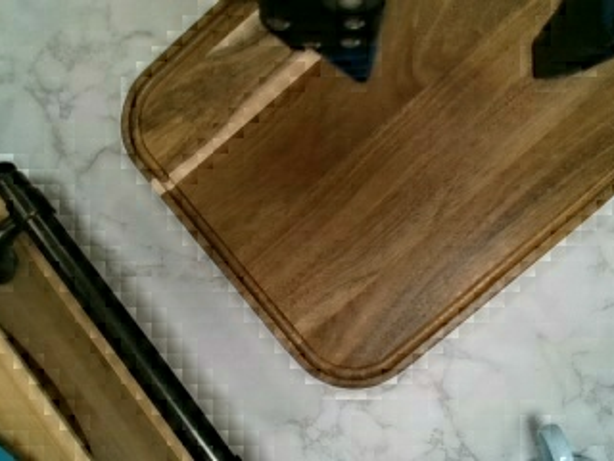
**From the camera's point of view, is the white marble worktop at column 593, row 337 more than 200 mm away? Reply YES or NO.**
YES

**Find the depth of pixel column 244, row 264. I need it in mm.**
About 460 mm

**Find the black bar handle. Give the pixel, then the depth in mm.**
column 102, row 317, 388 mm

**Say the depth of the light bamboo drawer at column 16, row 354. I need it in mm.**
About 360 mm

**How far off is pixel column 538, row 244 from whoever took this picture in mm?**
About 429 mm

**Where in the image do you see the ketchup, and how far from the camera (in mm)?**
I don't see the ketchup anywhere in the frame.

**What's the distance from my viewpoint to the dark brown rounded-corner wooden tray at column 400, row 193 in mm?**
About 445 mm

